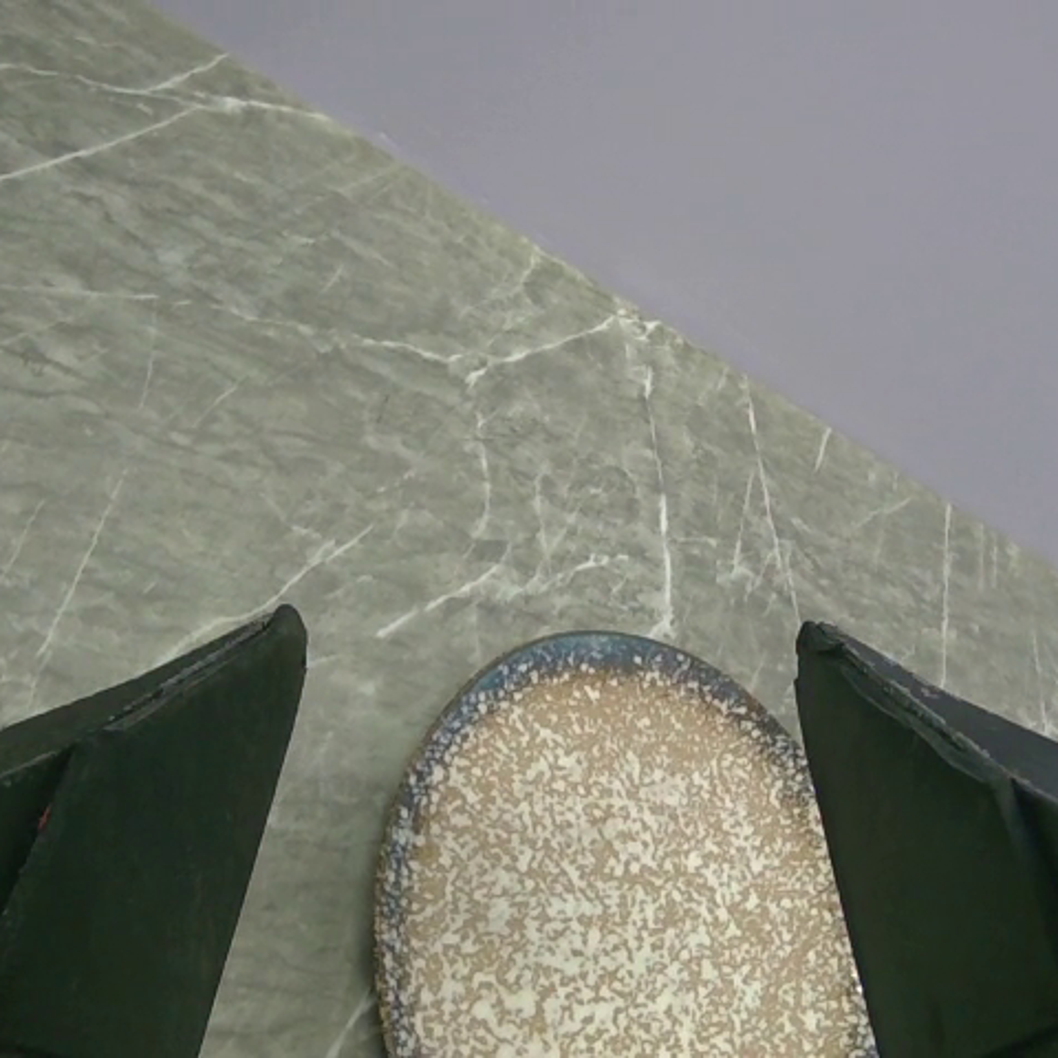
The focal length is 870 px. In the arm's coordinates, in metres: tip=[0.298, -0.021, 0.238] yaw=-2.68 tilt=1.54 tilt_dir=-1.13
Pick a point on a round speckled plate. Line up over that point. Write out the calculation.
Round speckled plate: at (607, 882)
Where the gripper would land: (212, 908)
Offset right in the picture: about 0.163 m
Offset up in the picture: about 0.034 m
Picture right, in the arm's axes = (cos(yaw), sin(yaw)) = (cos(-2.68), sin(-2.68)) = (-0.895, -0.445)
Picture up, in the arm's axes = (-sin(yaw), cos(yaw)) = (0.445, -0.895)
Move = offset right * picture right + offset up * picture up = 0.163 * (-0.895, -0.445) + 0.034 * (0.445, -0.895) = (-0.131, -0.103) m
Target = tip + move = (0.298, -0.021) + (-0.131, -0.103) = (0.167, -0.124) m
Length of the move = sqrt((-0.131)^2 + (-0.103)^2) = 0.167 m
Lined up before the move (within 0.02 m)? 0.167 >= 0.02, so no
